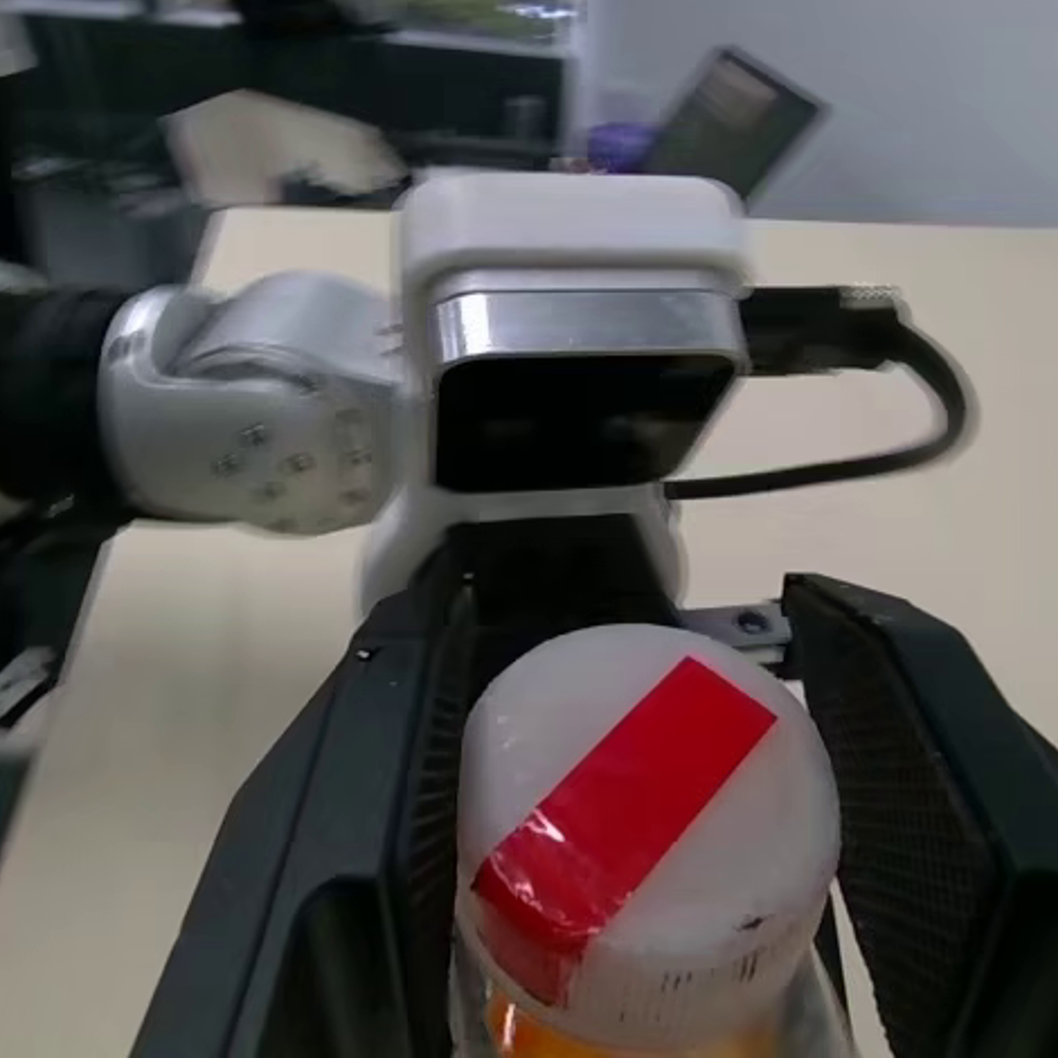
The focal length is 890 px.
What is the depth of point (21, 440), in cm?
21.7
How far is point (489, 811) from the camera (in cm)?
7.7
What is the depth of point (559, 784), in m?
0.076
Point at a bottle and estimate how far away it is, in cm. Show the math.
Position in the image: (649, 822)
Edge pixels: (458, 840), (838, 840)
Size in pixels = 838 − 458 = 380 px
True size ≈ 3.3 cm
Distance from the camera = focal length × true size ÷ size in pixels = 890 × 3.3 ÷ 380 = 7.7 cm
